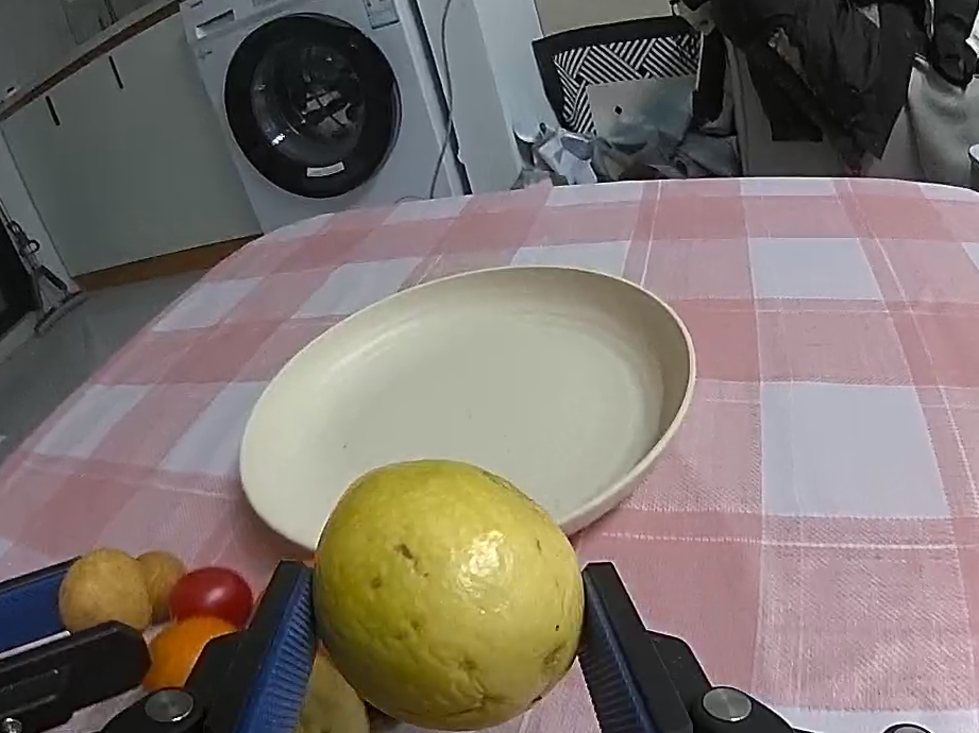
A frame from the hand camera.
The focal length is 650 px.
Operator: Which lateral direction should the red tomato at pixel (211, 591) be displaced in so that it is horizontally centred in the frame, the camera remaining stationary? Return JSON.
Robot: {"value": "right"}
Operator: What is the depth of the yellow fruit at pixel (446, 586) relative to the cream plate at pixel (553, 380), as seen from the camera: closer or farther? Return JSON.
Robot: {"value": "closer"}
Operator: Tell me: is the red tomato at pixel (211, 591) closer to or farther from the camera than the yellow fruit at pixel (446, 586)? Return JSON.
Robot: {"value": "farther"}
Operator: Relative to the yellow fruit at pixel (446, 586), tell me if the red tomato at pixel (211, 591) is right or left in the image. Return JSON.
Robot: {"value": "left"}
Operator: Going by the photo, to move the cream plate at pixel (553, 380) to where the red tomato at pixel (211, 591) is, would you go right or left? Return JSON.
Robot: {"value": "left"}
